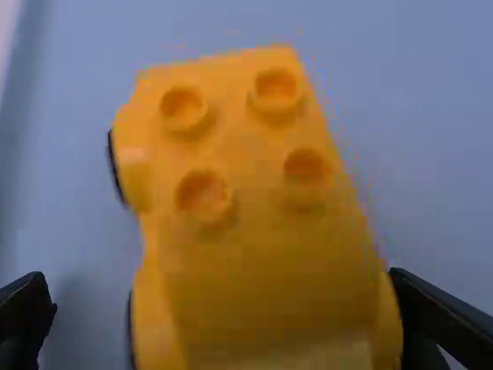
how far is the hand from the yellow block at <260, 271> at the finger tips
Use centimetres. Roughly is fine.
4cm away.
